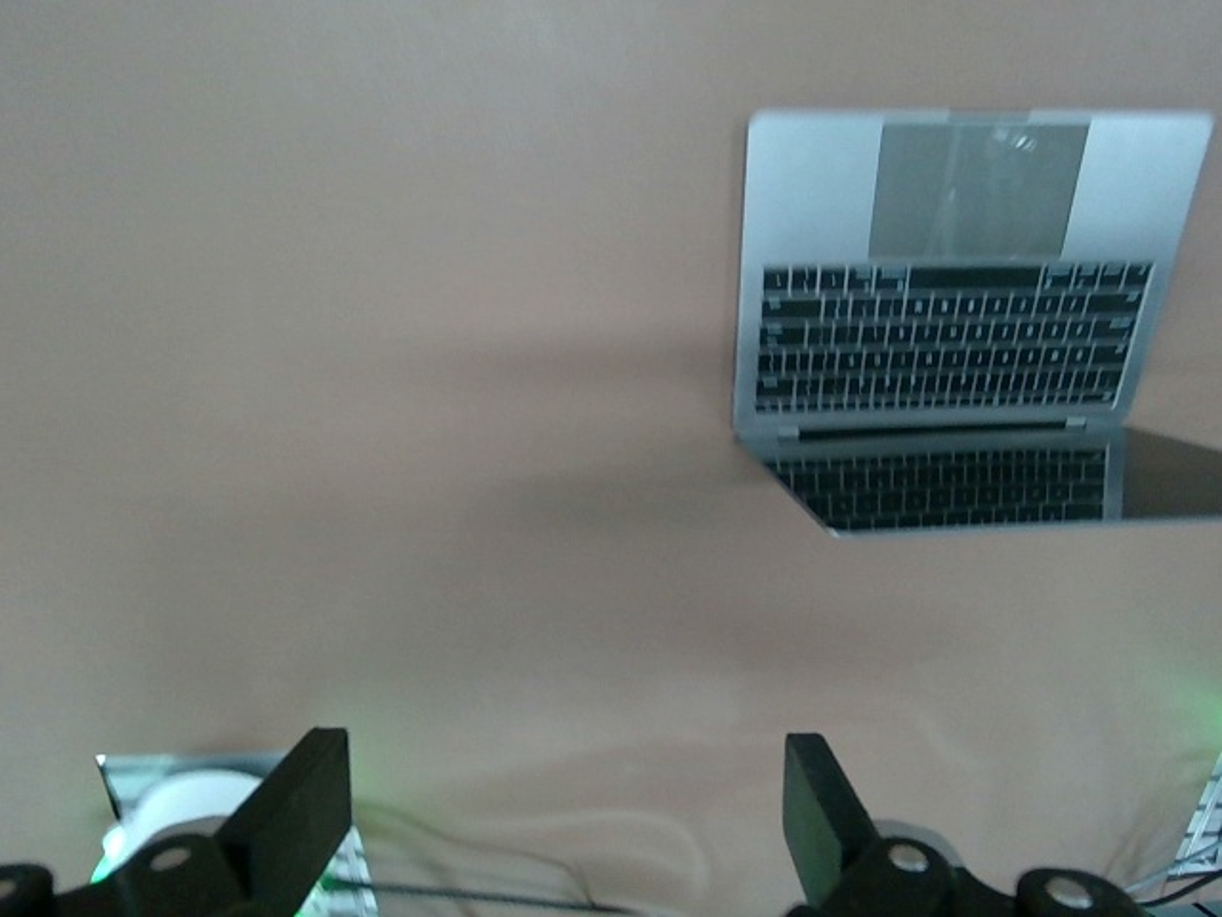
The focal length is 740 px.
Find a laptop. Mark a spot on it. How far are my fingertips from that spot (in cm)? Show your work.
Where the fingertips would meet: pixel (570, 746), depth ≈ 16.4 cm
Laptop: pixel (957, 276), depth ≈ 50.3 cm
Forward = object depth - fingertip depth = 50.3 - 16.4 = 33.9 cm
Right of the fingertips ≈ 24.3 cm
Down from the fingertips ≈ -19.3 cm
Total distance = sqrt(forward^2 + right^2 + down^2) = sqrt(33.9^2 + 24.3^2 + (-19.3)^2) = 46.0 cm
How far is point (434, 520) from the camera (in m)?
0.545
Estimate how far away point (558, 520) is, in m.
0.553
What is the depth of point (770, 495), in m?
0.560
